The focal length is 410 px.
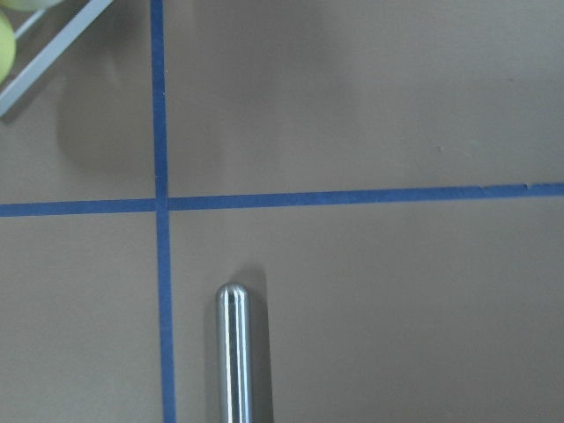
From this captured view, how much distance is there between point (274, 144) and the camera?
0.304m

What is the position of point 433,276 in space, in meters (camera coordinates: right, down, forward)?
(0.108, 0.045, 0.295)

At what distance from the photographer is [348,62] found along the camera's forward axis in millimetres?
302

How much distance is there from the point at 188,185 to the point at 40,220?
0.385 feet

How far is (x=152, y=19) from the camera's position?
31.1 centimetres

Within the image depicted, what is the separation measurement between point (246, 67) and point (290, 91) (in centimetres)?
3.8

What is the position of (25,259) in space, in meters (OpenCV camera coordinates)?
(-0.196, 0.035, 0.313)

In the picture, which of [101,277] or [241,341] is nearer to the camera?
[241,341]

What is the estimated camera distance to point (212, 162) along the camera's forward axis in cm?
30.6

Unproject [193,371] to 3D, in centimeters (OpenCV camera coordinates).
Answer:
(-6.6, 11.7, 30.3)

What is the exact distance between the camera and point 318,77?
303mm

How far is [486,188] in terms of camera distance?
29.4 cm

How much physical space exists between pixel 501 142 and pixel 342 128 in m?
0.114

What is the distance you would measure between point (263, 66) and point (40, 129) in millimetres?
177

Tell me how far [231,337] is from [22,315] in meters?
0.165

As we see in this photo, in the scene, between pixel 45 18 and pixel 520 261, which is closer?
pixel 520 261

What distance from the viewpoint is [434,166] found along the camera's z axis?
0.297 meters

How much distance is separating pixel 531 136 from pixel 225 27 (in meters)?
0.237

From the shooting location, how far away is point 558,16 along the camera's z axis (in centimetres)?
29.3

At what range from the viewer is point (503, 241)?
292 mm
